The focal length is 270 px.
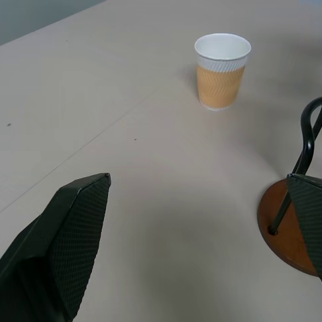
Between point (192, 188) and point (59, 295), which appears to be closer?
point (59, 295)

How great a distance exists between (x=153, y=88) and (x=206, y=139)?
143 mm

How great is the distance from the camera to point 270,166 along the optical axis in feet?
0.984

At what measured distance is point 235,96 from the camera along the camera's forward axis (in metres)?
0.373

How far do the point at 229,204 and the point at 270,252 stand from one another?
0.199 feet

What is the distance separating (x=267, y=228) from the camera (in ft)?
0.812

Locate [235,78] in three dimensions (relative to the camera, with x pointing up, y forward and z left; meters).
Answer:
(0.107, 0.338, -0.096)

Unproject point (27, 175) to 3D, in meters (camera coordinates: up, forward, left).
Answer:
(-0.018, 0.330, 0.165)

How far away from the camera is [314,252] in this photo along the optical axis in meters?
0.082

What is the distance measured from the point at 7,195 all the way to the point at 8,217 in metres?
0.031

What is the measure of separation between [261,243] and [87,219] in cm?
21.1

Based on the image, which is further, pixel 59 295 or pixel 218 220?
pixel 218 220

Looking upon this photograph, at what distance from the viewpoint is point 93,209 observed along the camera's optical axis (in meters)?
0.086

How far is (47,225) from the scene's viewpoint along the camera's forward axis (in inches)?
2.57

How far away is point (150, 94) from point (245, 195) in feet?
0.741

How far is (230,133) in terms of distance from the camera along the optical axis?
1.130 ft

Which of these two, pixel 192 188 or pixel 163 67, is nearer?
pixel 192 188

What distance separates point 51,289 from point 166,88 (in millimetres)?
393

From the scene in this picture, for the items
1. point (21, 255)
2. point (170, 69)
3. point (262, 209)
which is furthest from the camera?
point (170, 69)

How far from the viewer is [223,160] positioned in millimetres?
315

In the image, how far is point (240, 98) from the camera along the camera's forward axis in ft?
1.277

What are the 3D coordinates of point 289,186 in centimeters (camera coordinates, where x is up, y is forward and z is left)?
(-1.0, 10.3, -5.1)

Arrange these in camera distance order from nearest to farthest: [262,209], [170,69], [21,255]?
[21,255], [262,209], [170,69]
